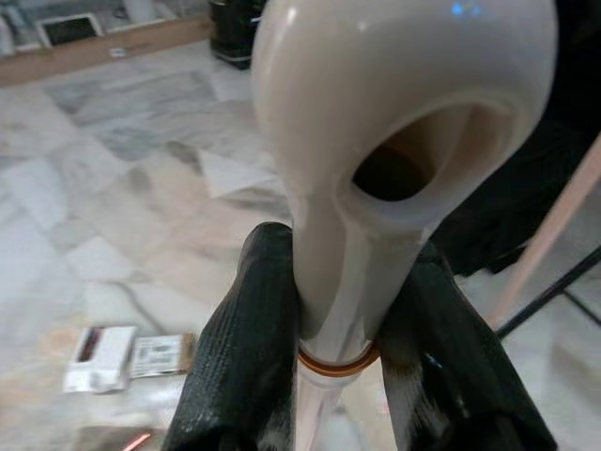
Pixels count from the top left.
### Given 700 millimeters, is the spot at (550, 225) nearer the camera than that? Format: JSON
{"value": true}

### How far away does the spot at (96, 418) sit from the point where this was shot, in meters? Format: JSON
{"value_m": 0.742}

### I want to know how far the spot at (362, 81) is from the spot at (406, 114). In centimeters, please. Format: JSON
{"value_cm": 0.9}

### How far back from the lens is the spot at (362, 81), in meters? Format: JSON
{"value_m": 0.052}

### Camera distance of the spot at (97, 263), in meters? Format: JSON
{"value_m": 0.968}

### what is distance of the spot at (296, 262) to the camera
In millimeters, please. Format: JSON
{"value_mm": 70}

